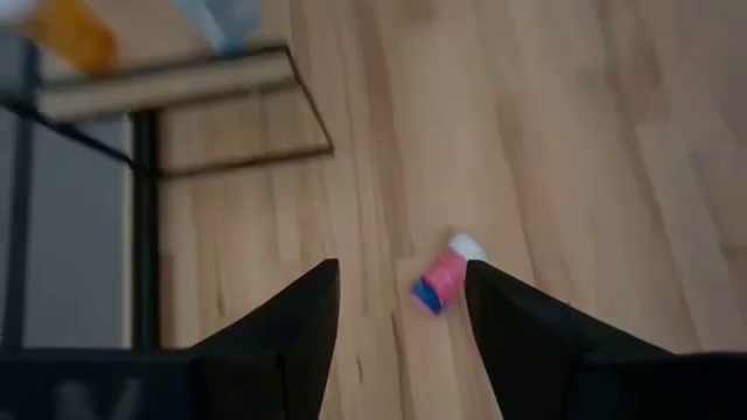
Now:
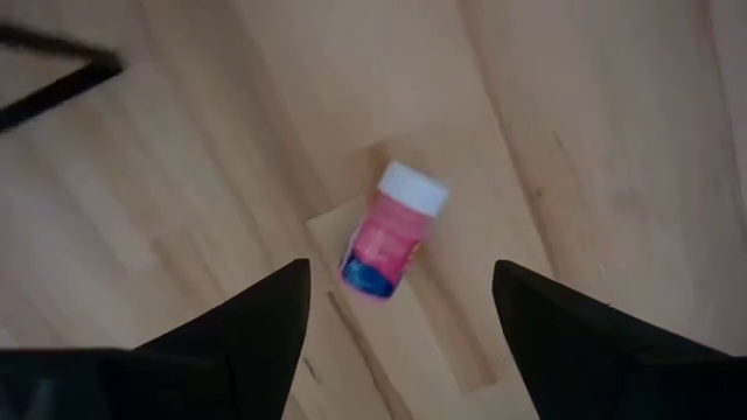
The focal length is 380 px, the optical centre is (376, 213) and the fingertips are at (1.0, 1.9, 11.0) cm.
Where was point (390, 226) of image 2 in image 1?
[449, 266]
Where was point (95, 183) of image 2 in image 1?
[290, 206]
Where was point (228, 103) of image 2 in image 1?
[377, 184]
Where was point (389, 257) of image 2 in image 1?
[444, 285]
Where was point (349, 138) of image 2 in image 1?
[434, 217]
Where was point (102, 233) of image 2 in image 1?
[279, 236]
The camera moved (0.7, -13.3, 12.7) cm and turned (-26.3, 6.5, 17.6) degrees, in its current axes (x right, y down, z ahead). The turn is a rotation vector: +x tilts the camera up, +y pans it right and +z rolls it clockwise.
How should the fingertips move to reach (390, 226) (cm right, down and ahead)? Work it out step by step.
Match in image 1: (449, 266)
Lens distortion: small
Corrected for the turn = (449, 266) rotated by (26.3, -6.5, -17.6) degrees = (393, 71)
Disparity in y = 71 - 226 = -155 px
Pixels from centre = 71 - 213 = -142 px
Depth = (focal length * move down - pixels from centre * move ahead) / disparity = (380 * (-13.3) - (-142) * 12.7) / (-155) = (-5054 - (-1803.4)) / (-155) = -3250.6 / (-155) = 21.0 cm
Right of the camera = (x - centre x) * depth / focal length = (390 - 376) * 21.0 / 380 = 0.8 cm
Down from the camera = (y - centre y) * depth / focal length = (226 - 213) * 21.0 / 380 = 0.7 cm
Offset = (right, down, depth) - fingertips = (0.8, 0.7, 21.0) - (1.0, 1.9, 11.0) = (-0.2, -1.2, 10.0) cm
Between the fingers? no
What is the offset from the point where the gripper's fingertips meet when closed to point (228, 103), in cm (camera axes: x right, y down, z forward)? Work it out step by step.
Match in image 1: (377, 184)
Lens distortion: small
Corrected for the turn = (377, 184) rotated by (26.3, -6.5, -17.6) degrees = (290, -2)
Disparity in y = -2 - 103 = -105 px
Pixels from centre = -2 - 213 = -215 px
Depth = (focal length * move down - pixels from centre * move ahead) / disparity = (380 * (-13.3) - (-215) * 12.7) / (-105) = (-5054 - (-2730.5)) / (-105) = -2323.5 / (-105) = 22.1 cm
Right of the camera = (x - centre x) * depth / focal length = (228 - 376) * 22.1 / 380 = -8.6 cm
Down from the camera = (y - centre y) * depth / focal length = (103 - 213) * 22.1 / 380 = -6.4 cm
Offset = (right, down, depth) - fingertips = (-8.6, -6.4, 22.1) - (1.0, 1.9, 11.0) = (-9.6, -8.3, 11.1) cm
Between the fingers? no
